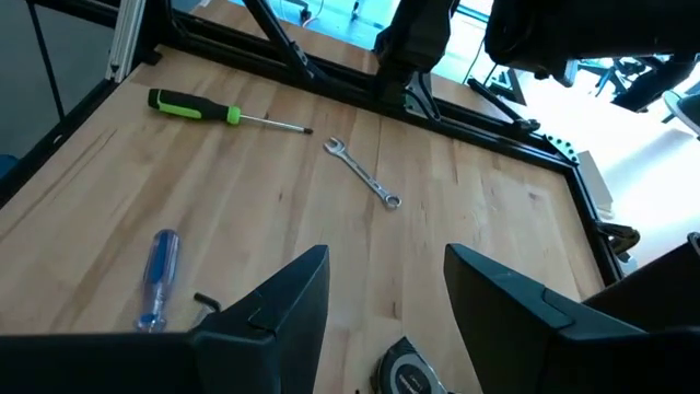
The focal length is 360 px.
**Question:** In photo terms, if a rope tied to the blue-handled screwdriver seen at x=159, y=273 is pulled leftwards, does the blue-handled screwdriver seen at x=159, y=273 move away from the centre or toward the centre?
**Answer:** away from the centre

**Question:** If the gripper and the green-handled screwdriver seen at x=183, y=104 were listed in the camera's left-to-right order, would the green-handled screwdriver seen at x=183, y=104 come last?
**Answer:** no

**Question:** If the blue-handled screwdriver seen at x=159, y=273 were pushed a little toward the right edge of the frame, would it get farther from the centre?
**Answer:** no

